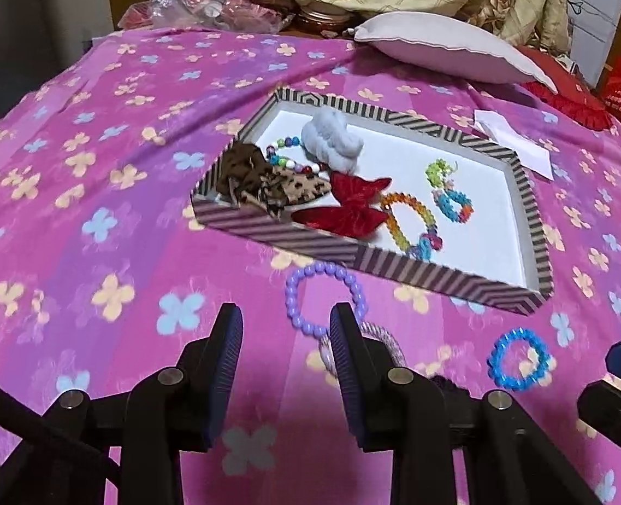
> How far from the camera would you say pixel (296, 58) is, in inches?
22 inches
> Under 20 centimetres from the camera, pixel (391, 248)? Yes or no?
no
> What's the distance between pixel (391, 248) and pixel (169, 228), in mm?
204 millimetres
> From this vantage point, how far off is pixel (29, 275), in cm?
24 centimetres
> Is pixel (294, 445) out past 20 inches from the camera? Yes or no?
no
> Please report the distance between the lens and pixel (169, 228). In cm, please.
29 centimetres
